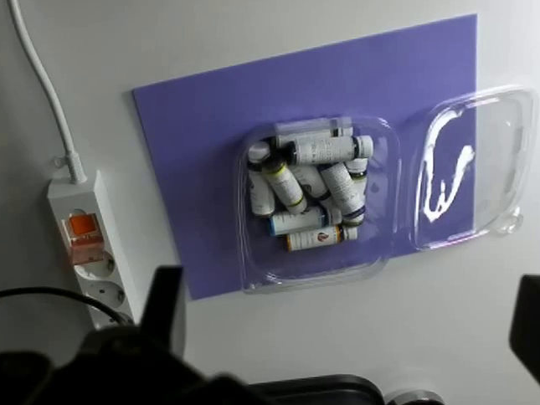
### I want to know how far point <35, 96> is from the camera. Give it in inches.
Roughly 22.0 inches.

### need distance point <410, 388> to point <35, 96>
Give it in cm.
That's roughly 61.4 centimetres.

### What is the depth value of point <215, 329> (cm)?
It's roughly 74.0 centimetres from the lens.

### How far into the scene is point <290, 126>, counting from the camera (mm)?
Depth: 595 millimetres.

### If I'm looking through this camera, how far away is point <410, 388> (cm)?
It's 85.0 centimetres away.

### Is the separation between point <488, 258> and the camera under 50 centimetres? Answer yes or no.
no

